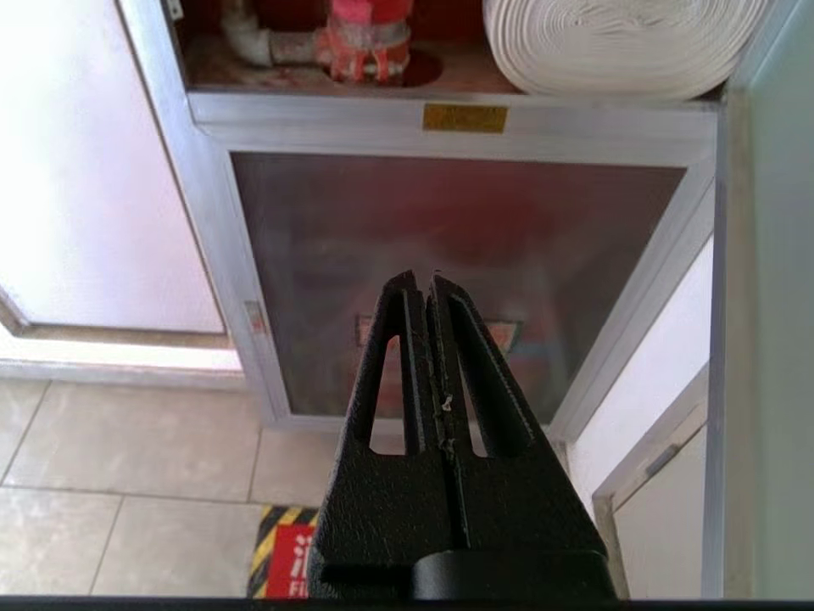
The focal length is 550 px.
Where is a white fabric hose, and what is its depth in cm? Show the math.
Location: (643, 49)
Opposite edges: (492, 50), (740, 50)
Size in the image = 740 - 492 = 248 px
True size: about 25.8 cm
Depth = focal length * true size / size in the image = 550 * 25.8 / 248 = 57.2 cm
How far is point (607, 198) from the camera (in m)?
0.703
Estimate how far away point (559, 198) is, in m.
0.707
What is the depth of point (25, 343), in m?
1.381
